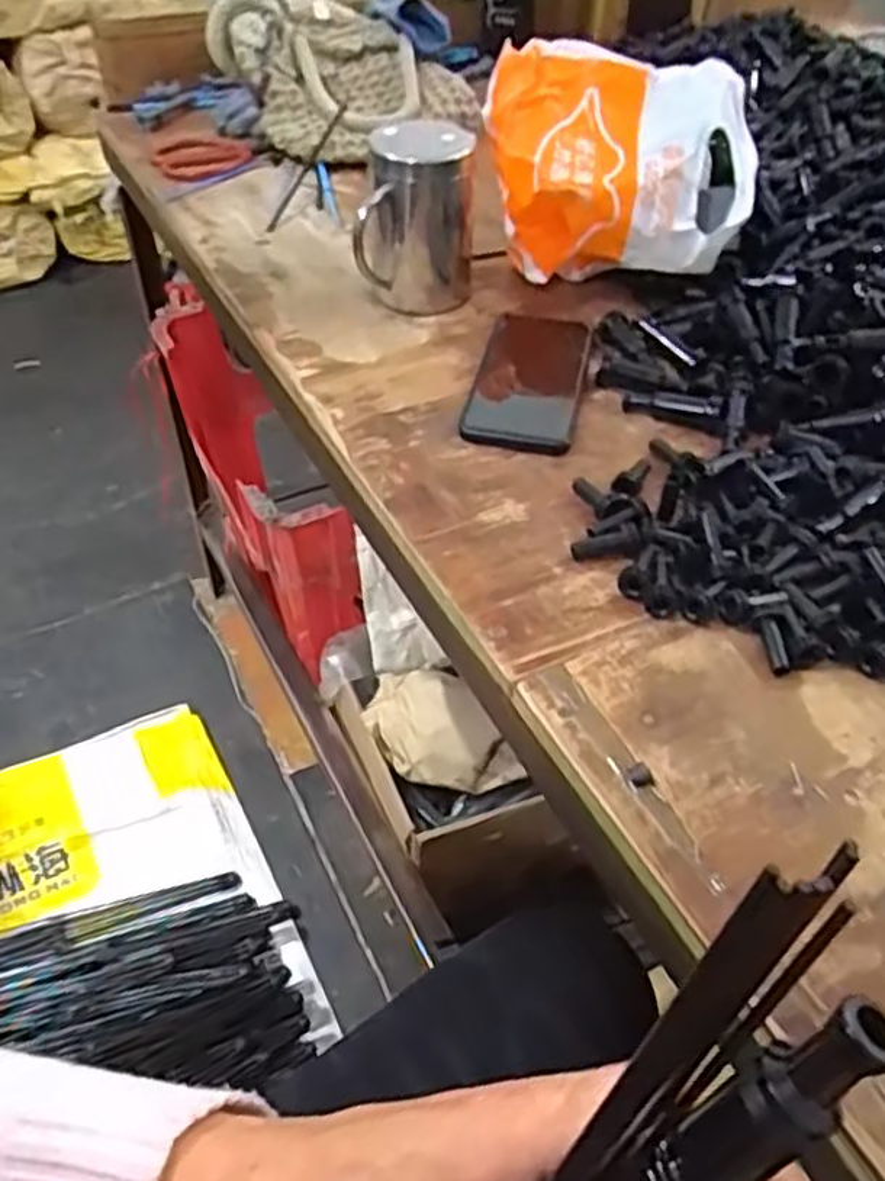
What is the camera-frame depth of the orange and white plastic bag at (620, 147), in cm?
68.6
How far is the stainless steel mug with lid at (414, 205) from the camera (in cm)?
67.5
